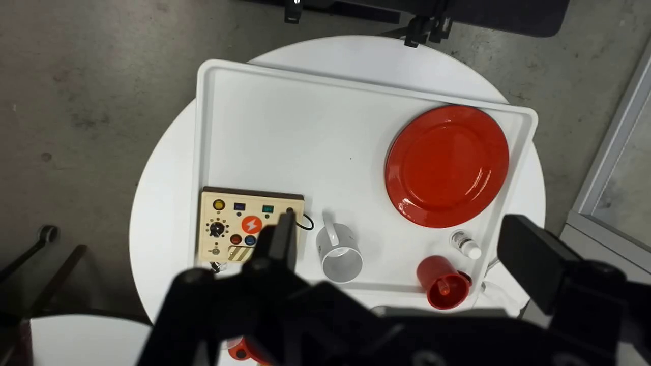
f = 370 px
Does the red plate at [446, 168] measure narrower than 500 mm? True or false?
True
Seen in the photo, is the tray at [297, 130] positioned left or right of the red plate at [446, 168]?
Left
